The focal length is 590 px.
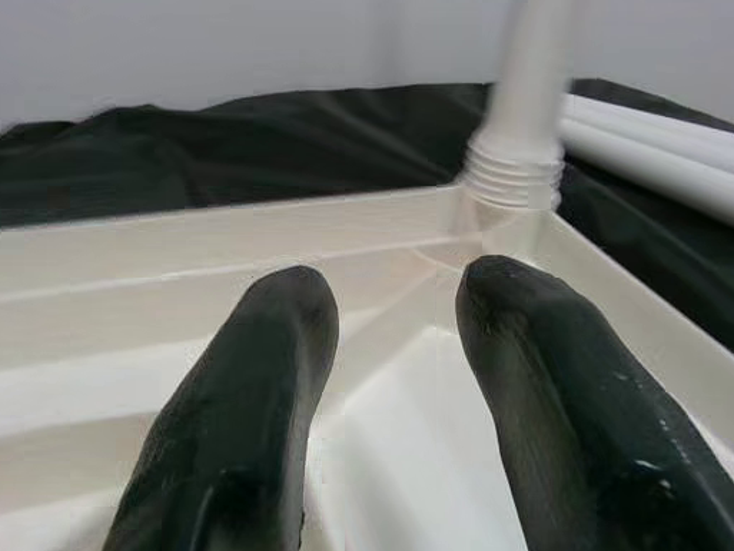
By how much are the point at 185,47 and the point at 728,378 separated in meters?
0.42

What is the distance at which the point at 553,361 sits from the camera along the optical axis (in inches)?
2.70

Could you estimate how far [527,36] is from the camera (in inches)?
10.33

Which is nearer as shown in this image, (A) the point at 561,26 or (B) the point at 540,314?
(B) the point at 540,314

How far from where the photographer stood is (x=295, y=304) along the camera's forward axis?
81mm

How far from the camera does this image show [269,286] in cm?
8.6

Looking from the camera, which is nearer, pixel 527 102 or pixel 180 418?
pixel 180 418

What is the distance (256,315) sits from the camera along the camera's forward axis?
76mm

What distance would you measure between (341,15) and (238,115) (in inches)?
5.00

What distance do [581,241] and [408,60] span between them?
13.25 inches

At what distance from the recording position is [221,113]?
0.47m

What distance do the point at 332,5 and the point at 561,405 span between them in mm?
490

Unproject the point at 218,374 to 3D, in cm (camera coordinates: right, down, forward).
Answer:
(-1.7, 1.1, 6.6)

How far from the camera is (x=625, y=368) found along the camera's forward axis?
0.07 metres

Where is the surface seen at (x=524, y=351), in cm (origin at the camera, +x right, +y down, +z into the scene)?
(2.0, 0.9, 7.3)

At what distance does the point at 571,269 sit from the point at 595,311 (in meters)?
0.21

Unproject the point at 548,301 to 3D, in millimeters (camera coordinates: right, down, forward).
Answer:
(23, 3, 76)

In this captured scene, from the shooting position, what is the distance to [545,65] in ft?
0.87

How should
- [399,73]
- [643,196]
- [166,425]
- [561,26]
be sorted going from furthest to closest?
1. [399,73]
2. [643,196]
3. [561,26]
4. [166,425]

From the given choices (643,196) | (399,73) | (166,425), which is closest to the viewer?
(166,425)

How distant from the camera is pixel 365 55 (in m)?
0.52

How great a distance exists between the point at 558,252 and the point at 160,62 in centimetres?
34.0

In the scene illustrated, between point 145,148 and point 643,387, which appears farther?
point 145,148
